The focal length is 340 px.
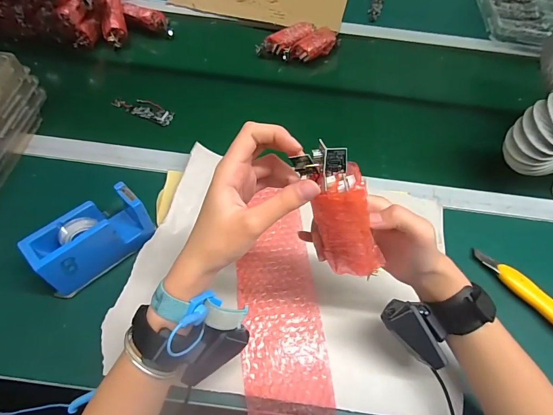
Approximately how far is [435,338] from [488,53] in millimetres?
707

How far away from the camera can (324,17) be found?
30.63 inches

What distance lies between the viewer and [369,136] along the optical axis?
2.402ft

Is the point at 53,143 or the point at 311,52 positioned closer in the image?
the point at 53,143

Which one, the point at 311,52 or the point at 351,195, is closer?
the point at 351,195

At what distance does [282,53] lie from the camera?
70.9cm

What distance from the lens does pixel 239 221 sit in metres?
0.239

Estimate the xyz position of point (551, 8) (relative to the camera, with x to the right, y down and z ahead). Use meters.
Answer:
(0.654, -0.471, 0.846)

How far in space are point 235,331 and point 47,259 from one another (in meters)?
0.220

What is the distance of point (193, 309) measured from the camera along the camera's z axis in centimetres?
26.2

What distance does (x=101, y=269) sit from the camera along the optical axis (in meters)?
0.408

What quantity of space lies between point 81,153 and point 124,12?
364mm

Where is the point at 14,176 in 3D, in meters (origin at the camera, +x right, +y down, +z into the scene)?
(-0.380, -0.044, 0.493)

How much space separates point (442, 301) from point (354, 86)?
540 mm

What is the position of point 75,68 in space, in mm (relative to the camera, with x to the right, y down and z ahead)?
(-446, -306, 766)

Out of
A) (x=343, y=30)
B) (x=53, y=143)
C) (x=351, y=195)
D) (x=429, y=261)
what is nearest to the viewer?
(x=351, y=195)

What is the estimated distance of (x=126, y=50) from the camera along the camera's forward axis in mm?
744

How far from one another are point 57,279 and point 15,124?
0.960ft

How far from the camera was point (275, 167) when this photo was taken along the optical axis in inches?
11.16

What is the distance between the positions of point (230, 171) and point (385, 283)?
0.831 ft

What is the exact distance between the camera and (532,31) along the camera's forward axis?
0.755m

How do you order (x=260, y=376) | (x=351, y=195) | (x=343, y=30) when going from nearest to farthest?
(x=351, y=195) → (x=260, y=376) → (x=343, y=30)
